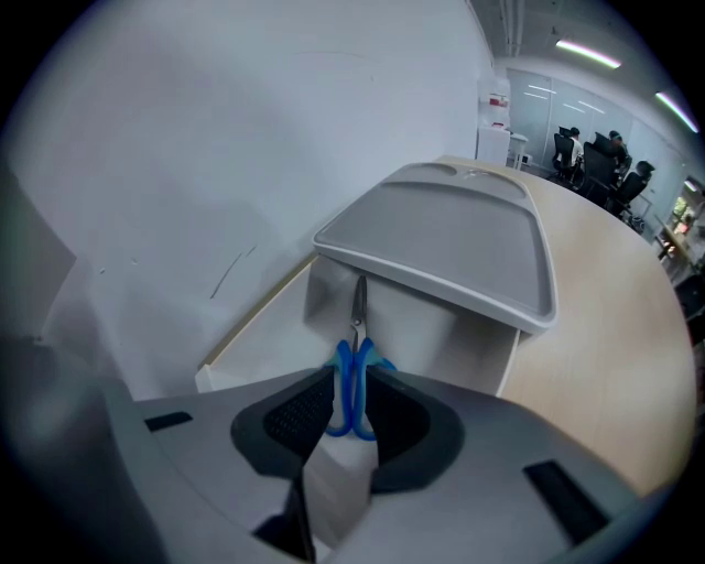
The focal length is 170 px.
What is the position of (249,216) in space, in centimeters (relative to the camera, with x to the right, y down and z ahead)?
(-13.4, -8.9, 18.9)

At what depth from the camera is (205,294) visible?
181mm

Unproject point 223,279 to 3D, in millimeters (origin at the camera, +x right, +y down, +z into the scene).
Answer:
(-175, -7, 194)

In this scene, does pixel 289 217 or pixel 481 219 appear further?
pixel 289 217

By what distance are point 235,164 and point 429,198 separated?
223 mm

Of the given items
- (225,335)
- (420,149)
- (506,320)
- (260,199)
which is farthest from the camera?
(420,149)

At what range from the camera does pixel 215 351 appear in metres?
0.209

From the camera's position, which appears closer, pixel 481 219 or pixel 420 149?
pixel 481 219

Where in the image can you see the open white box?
(441, 329)

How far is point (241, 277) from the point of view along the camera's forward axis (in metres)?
0.214

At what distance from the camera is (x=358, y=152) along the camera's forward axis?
0.269 m

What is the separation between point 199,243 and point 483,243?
0.282 metres

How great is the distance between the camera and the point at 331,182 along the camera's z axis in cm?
25.9

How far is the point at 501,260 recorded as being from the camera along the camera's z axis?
89 millimetres

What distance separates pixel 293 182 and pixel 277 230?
7.5 cm

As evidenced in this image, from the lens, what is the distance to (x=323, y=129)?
0.202 metres

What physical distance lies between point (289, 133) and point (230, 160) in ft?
0.287

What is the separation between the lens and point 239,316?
9.18 inches
